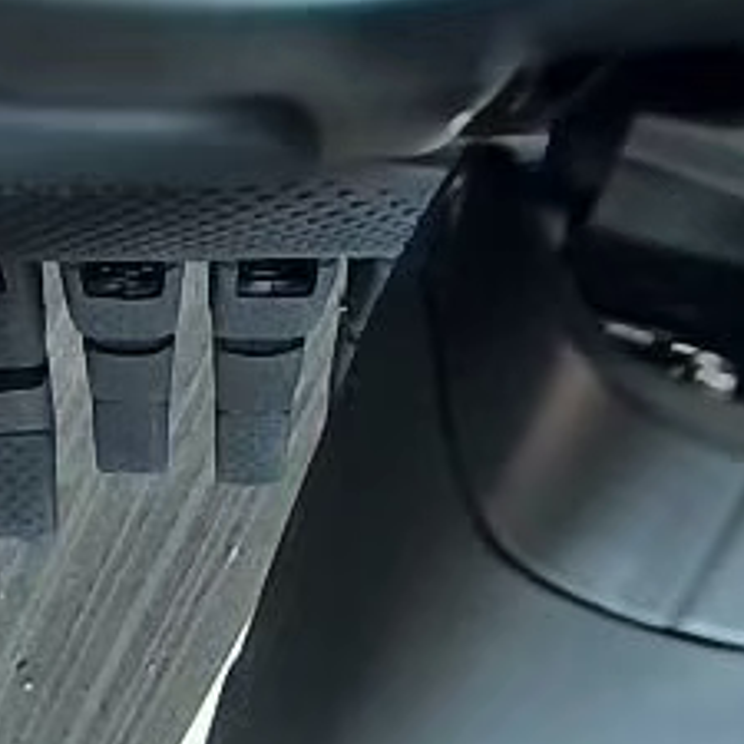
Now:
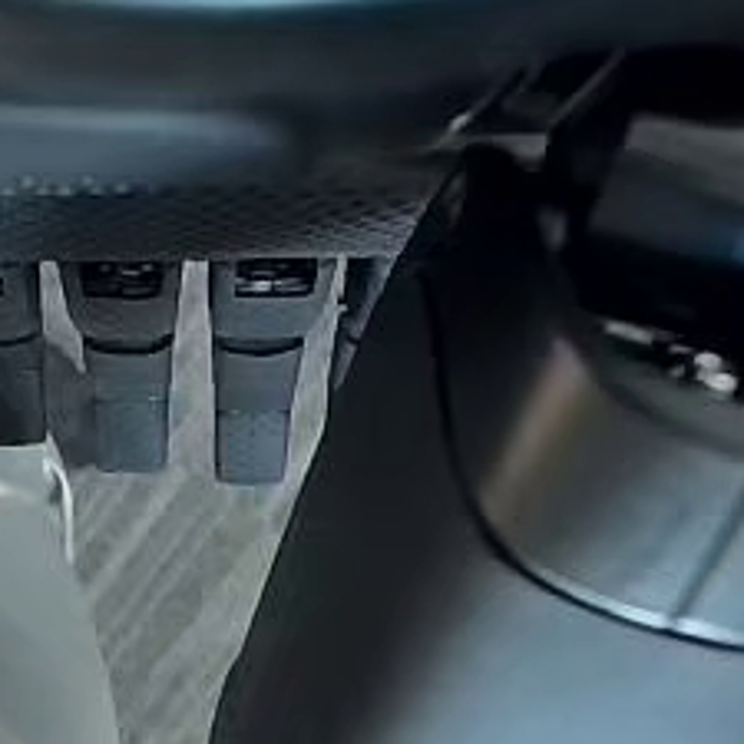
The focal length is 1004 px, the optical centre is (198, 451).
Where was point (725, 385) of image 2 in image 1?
on the gripper
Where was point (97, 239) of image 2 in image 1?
on the gripper
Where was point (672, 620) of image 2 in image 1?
on the gripper
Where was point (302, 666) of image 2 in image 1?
on the gripper
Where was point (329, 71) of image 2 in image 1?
on the gripper
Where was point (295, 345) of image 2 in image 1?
on the gripper
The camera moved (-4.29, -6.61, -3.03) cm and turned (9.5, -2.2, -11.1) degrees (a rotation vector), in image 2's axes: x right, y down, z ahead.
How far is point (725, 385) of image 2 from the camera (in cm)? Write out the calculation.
In image 1: it moves with the camera, so can't triangulate
Depth ≈ 5.6 cm
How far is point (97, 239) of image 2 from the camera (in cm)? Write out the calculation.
In image 1: it moves with the camera, so can't triangulate
Depth ≈ 10.2 cm
